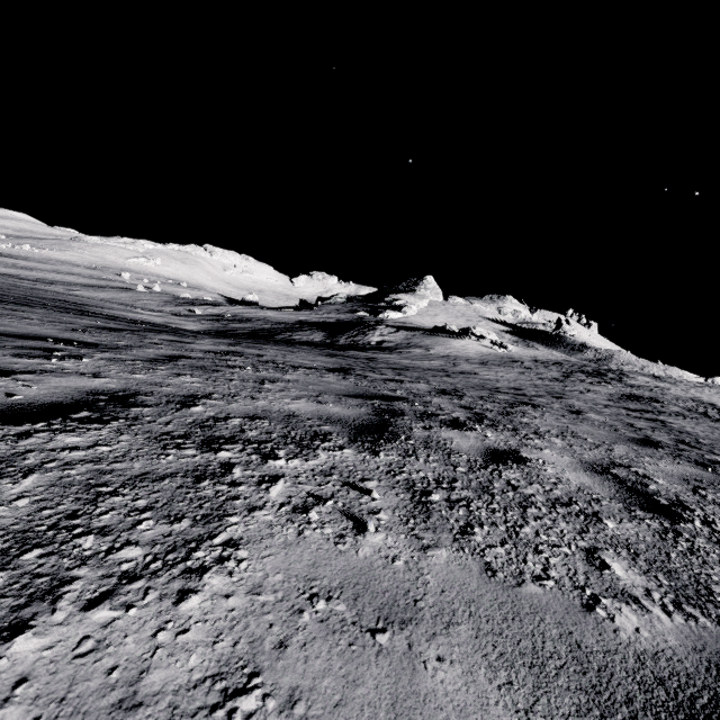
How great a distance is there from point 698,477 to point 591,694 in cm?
409

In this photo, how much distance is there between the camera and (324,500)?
1720mm

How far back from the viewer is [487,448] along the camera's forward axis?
129 inches

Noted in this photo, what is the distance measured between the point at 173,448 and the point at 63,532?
0.79m

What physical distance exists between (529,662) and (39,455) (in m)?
2.04

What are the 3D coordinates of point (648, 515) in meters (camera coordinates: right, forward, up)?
(1.93, 2.41, -1.04)

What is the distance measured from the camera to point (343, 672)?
89cm

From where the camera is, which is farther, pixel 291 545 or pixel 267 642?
pixel 291 545

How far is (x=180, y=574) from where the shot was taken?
1091 millimetres

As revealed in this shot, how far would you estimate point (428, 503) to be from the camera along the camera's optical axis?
1.91m

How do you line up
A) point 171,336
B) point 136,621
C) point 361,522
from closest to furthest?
point 136,621, point 361,522, point 171,336

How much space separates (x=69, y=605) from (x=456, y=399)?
18.6 ft

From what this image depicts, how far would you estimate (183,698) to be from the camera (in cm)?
76

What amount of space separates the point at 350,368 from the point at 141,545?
22.4 ft

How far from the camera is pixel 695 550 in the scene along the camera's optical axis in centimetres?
202

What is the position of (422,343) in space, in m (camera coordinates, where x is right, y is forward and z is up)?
(5.11, 29.48, 1.34)

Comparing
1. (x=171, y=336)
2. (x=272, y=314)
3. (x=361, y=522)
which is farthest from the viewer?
(x=272, y=314)

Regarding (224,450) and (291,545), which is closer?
(291,545)

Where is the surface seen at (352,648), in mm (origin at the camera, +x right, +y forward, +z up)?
(-20, 963, -772)

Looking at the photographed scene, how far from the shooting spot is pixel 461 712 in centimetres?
85

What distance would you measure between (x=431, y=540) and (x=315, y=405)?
7.06ft

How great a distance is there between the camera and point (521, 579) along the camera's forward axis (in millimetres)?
1419
